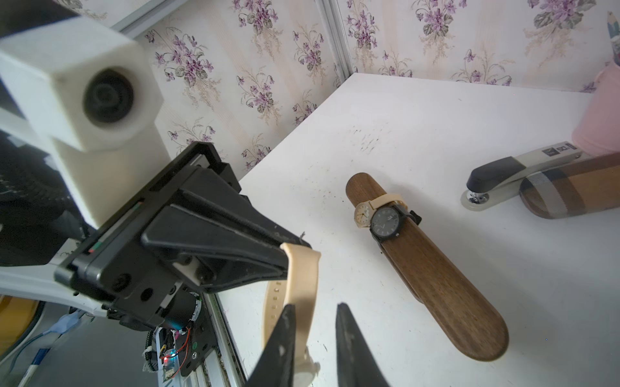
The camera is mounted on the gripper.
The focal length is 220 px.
Query: Would you say the black-dialled watch at (390, 215) or the plaid case at (554, 191) is farther from the gripper's fingertips?
Result: The plaid case
Query: Which object is closer to the gripper's fingertips, the stapler or the cream watch at (295, 291)?
Result: The cream watch
